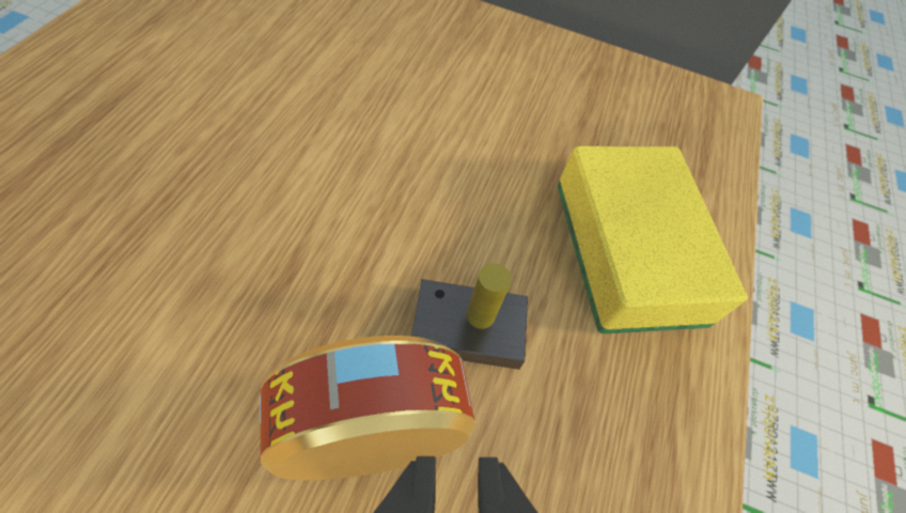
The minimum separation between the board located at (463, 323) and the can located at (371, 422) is 21 mm.
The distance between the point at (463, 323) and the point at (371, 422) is 108 mm.
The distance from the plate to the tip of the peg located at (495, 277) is 41 mm.
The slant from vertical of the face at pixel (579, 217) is 0 degrees.
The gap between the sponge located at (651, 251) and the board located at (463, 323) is 41 mm.
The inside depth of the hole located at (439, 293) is 6 mm.
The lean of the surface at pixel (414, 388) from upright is 69 degrees.
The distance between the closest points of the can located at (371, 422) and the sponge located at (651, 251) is 94 mm.
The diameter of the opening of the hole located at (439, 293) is 6 mm.
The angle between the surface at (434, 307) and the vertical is 90 degrees.
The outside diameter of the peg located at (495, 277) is 16 mm.
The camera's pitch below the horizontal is 57 degrees.
